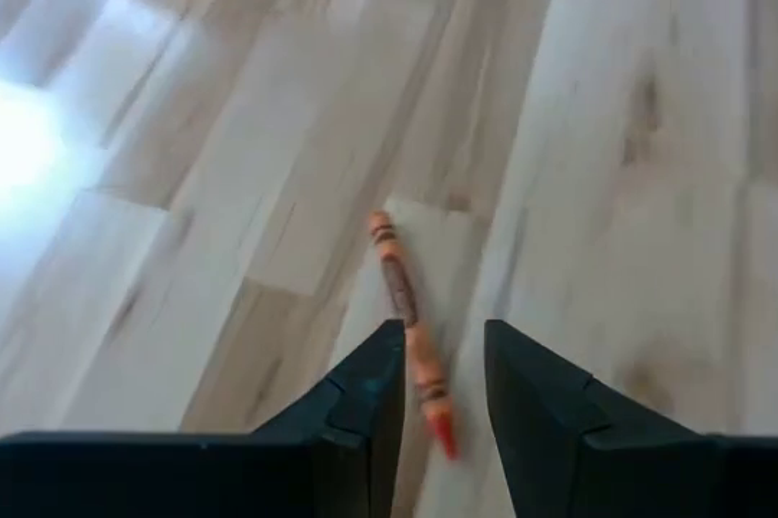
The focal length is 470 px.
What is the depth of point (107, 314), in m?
0.182
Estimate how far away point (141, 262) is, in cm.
18.9
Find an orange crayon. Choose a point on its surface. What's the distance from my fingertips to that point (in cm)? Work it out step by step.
Where the fingertips would meet: at (449, 344), depth ≈ 11.0 cm
Orange crayon: at (424, 361), depth ≈ 16.1 cm
Ahead = object depth - fingertip depth = 16.1 - 11.0 = 5.1 cm
Right of the fingertips ≈ -0.4 cm
Down from the fingertips ≈ 1.5 cm
Distance = √(ahead² + right² + down²) = √(5.1² + (-0.4)² + 1.5²) = 5.3 cm
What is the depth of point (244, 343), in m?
0.174
